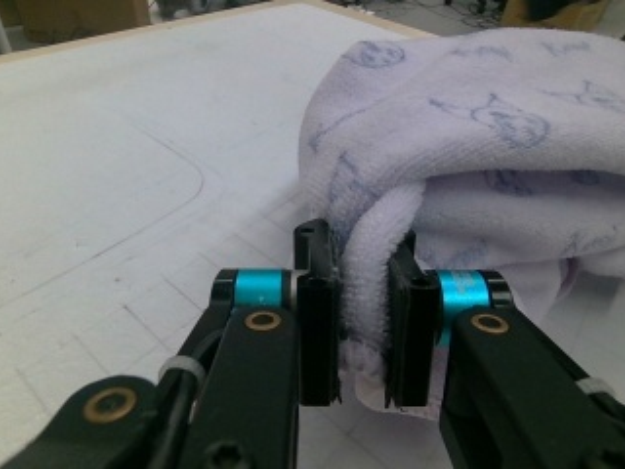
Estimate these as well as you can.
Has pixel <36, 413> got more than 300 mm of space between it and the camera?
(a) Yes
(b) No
b

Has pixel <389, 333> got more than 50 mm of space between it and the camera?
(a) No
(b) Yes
b

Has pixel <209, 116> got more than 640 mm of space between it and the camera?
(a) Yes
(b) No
b

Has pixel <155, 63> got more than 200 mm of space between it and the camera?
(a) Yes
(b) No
a

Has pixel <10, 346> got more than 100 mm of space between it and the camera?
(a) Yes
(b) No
a

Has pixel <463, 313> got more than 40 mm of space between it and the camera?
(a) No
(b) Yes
b

